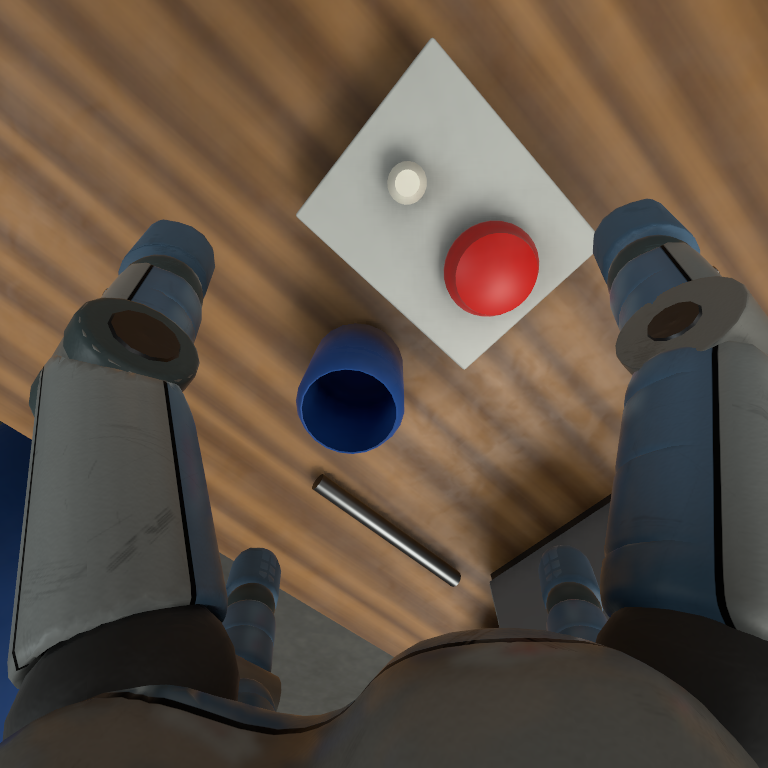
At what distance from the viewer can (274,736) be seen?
40 mm

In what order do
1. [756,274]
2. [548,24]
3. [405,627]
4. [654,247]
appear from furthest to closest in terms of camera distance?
[405,627], [756,274], [548,24], [654,247]

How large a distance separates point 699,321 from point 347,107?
13.13 inches

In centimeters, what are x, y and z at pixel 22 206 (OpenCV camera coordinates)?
(-30.8, -15.1, 35.8)

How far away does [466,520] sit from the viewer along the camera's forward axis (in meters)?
0.50

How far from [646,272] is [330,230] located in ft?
0.84

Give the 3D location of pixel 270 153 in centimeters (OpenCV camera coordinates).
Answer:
(-9.1, -18.4, 33.7)

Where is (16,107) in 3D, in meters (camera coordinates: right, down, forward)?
(-0.285, -0.215, 0.327)

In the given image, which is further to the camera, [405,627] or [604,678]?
[405,627]

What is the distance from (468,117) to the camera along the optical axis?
0.28m

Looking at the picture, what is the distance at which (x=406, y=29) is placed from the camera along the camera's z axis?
11.84 inches

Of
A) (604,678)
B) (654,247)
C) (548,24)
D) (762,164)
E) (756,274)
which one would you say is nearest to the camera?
(604,678)

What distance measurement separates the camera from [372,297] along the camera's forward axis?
1.263ft

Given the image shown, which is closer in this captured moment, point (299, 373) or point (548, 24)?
point (548, 24)

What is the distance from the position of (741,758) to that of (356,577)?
1.852 ft

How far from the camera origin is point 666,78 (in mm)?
309

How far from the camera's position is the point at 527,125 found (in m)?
0.32

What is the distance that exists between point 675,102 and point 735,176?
0.08 meters

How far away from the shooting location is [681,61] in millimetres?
305

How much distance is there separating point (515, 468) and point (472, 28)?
1.284 ft

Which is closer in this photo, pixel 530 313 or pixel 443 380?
pixel 530 313

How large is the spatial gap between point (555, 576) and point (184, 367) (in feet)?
0.51

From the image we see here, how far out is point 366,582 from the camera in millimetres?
547
